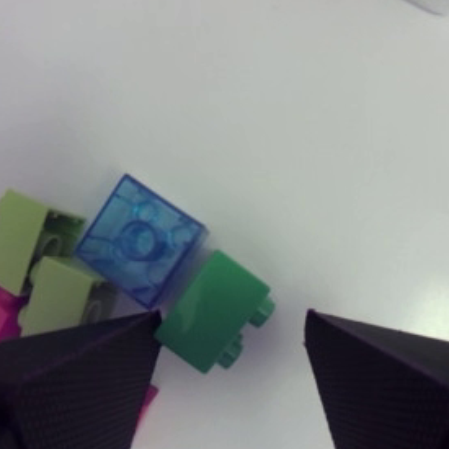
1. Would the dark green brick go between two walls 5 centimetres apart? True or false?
True.
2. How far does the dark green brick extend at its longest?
3.3 centimetres.
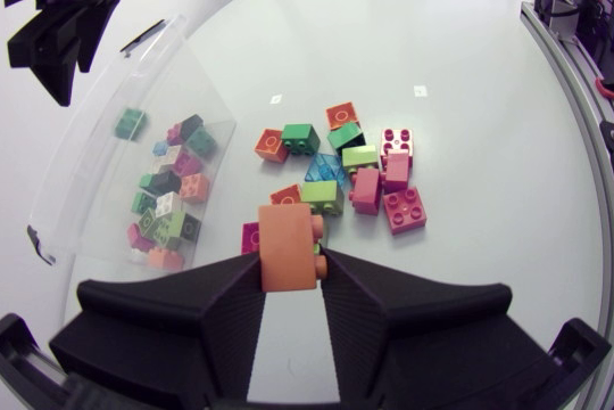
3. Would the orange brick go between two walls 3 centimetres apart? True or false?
True.
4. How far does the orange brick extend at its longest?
3.1 centimetres.
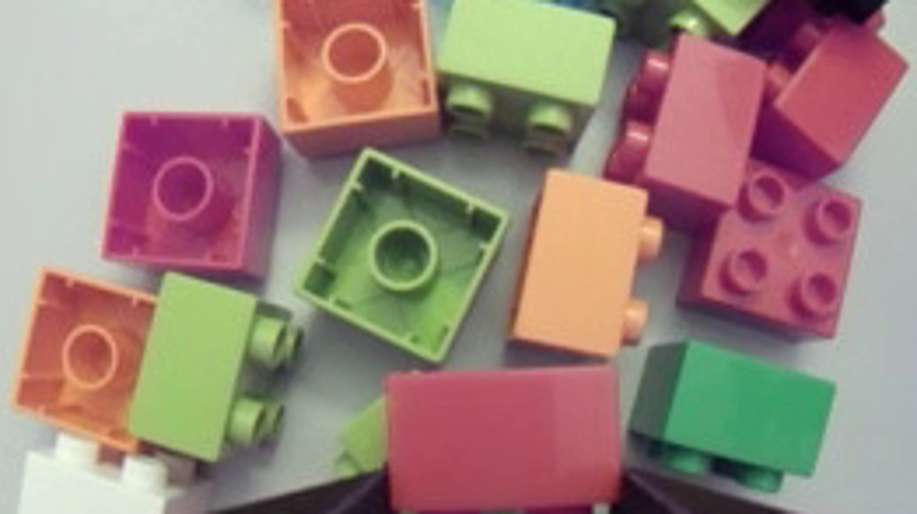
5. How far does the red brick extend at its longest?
3.1 centimetres.
